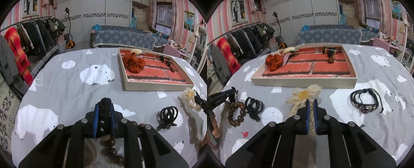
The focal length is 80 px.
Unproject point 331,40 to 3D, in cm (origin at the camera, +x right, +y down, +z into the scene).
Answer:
(39.1, -78.0, 133.3)

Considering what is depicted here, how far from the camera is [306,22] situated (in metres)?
2.60

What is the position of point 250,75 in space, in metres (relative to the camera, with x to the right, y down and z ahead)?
(-0.295, -0.034, 0.309)

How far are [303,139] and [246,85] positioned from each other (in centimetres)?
30.5

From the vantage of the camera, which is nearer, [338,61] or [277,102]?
[277,102]

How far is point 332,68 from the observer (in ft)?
0.81

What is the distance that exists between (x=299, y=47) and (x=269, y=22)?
3.61 meters

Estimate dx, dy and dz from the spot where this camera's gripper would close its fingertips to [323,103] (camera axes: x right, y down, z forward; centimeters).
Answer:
(2.7, 0.9, 3.4)

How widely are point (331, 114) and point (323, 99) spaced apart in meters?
0.04

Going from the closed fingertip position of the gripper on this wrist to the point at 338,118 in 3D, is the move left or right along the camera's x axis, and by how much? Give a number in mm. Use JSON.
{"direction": "right", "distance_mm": 52}

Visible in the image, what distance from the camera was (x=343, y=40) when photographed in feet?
4.27

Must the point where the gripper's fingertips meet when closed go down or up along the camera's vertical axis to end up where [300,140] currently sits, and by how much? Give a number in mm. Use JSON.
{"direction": "down", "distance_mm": 66}

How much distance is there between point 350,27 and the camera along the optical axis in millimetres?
2258

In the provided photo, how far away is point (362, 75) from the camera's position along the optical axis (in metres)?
0.20

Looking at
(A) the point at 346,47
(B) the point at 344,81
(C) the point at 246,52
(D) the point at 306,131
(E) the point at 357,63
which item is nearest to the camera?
(D) the point at 306,131

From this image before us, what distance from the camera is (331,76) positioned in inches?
8.63

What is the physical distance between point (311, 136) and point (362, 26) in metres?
3.65

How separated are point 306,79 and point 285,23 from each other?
3.57 m

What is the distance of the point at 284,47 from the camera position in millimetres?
2790

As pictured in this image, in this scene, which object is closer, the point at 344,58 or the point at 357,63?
the point at 357,63

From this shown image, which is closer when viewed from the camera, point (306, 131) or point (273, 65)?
point (306, 131)

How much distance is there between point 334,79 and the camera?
165mm

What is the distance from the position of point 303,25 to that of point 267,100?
3.46 meters

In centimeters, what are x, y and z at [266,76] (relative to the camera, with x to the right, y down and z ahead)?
(-17.1, -2.1, 27.5)

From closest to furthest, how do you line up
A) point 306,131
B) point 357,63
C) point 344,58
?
point 306,131 < point 357,63 < point 344,58

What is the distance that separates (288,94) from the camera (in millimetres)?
197

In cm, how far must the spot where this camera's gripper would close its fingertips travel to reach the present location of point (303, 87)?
8.0
